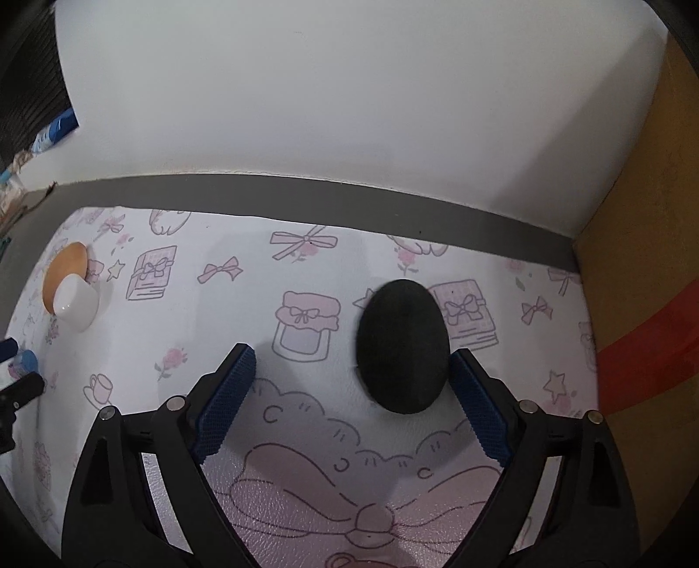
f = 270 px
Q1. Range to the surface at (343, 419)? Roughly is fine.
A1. Maybe 10 centimetres.

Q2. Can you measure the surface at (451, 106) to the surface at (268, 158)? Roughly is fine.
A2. About 14 centimetres.

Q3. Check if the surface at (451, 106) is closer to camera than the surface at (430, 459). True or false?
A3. false

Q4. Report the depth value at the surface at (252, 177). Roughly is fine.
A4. Roughly 20 centimetres.

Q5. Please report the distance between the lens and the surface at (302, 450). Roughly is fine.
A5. Around 9 centimetres.

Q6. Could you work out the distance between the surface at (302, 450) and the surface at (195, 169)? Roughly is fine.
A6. Around 24 centimetres.

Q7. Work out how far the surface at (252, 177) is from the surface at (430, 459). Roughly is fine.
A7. It comes to 22 centimetres.

